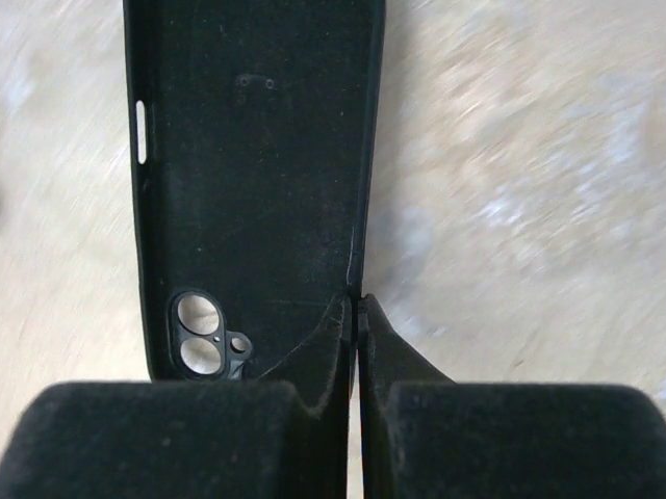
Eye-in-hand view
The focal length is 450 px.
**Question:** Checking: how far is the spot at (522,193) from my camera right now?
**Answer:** approx. 14.9 centimetres

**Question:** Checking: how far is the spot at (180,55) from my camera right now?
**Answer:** approx. 14.3 centimetres

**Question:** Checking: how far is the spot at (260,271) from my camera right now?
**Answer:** approx. 15.9 centimetres

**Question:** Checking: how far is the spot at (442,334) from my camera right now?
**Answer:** approx. 17.0 centimetres

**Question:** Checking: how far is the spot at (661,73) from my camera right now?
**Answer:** approx. 13.2 centimetres

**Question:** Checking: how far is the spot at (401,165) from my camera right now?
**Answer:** approx. 15.1 centimetres

